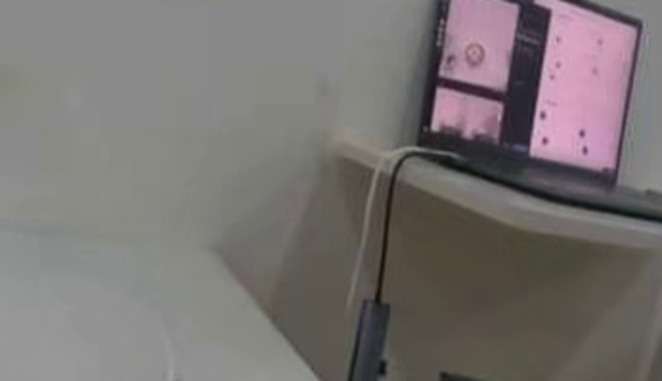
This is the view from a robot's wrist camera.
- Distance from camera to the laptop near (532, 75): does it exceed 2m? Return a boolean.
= false
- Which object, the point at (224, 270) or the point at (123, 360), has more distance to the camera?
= point at (224, 270)
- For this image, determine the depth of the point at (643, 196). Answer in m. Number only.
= 0.830
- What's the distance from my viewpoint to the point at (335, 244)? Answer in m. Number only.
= 0.836
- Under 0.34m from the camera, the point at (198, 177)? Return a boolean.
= false
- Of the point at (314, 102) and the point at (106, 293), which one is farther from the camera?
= point at (314, 102)
